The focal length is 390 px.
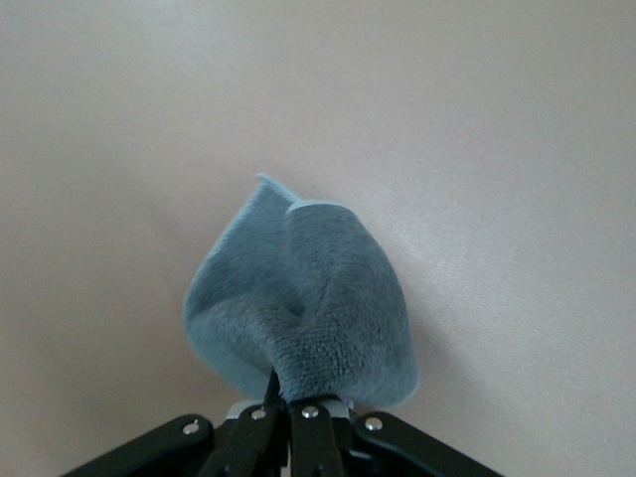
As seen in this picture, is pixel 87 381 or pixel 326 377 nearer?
pixel 326 377

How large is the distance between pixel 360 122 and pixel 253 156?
7.5 cm

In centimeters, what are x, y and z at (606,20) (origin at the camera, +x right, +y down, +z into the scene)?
(17.5, -13.4, 23.4)

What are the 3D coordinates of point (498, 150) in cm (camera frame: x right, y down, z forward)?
(11.1, -5.6, 23.8)

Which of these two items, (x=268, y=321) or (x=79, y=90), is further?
(x=79, y=90)

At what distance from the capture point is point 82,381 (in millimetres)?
272

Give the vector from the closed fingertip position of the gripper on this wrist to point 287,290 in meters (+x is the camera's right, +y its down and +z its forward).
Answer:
(-0.004, -0.037, 0.009)

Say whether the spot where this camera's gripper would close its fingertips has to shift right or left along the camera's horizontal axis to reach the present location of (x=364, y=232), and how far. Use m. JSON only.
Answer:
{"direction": "right", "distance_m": 0.031}

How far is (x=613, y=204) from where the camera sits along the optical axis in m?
0.23

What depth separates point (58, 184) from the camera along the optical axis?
0.932 feet

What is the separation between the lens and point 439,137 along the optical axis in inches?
9.63

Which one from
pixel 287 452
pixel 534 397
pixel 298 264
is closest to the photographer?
pixel 287 452

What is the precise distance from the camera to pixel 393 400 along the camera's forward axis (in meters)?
0.16

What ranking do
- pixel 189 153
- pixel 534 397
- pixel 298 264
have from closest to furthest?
pixel 298 264 → pixel 534 397 → pixel 189 153

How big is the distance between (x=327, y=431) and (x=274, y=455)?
2.2 cm

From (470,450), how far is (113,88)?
0.34 meters

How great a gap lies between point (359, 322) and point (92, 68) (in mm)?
281

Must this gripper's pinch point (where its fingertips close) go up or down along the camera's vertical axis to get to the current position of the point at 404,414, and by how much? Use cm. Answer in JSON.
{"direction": "down", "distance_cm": 4.9}

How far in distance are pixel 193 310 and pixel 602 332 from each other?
0.23 m

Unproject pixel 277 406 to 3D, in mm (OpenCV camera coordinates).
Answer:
(-14, 54, 125)

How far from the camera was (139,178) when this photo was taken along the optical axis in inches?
10.81

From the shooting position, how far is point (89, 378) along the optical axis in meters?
0.27

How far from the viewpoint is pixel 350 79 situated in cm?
25.6

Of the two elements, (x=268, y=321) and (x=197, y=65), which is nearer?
(x=268, y=321)

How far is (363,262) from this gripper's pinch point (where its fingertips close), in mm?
58

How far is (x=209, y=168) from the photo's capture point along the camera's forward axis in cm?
26.7

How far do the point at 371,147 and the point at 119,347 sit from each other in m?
0.22
